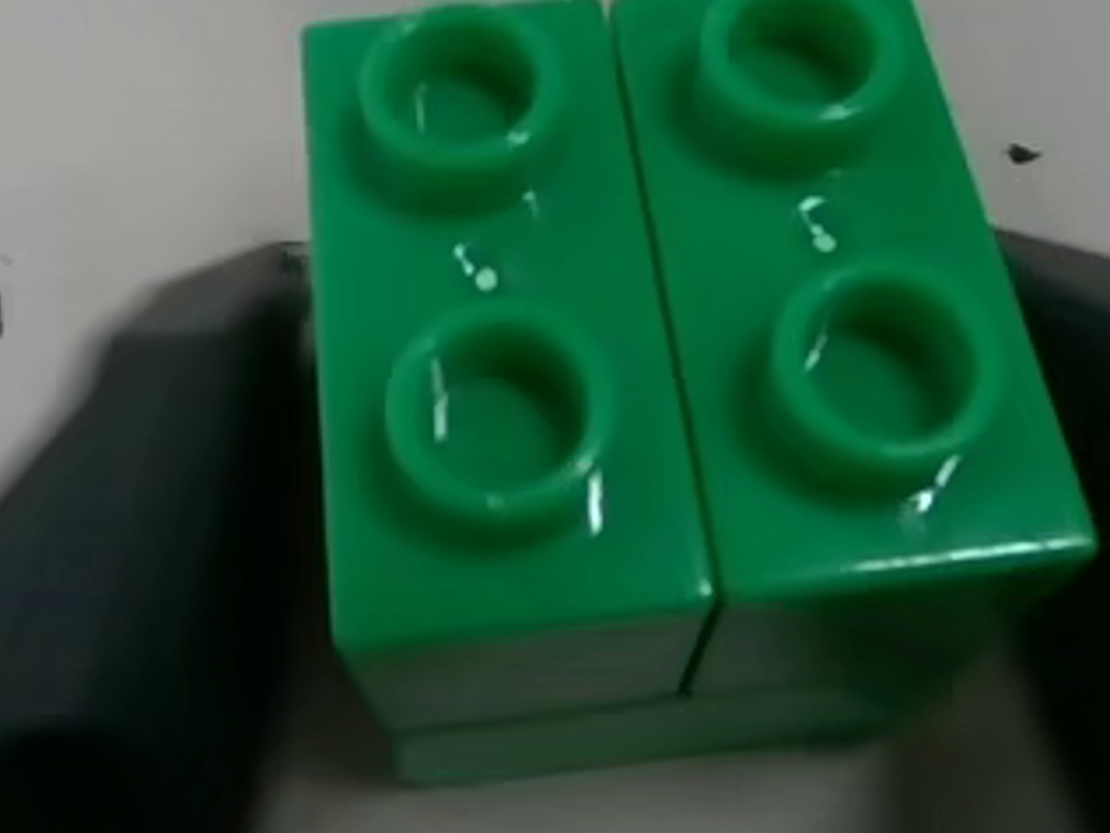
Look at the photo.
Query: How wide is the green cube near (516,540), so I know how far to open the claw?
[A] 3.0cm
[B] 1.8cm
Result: [B] 1.8cm
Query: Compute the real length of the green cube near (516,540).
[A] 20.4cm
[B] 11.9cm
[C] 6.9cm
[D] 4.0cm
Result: [D] 4.0cm
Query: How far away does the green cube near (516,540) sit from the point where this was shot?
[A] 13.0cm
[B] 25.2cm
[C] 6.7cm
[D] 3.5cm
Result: [C] 6.7cm
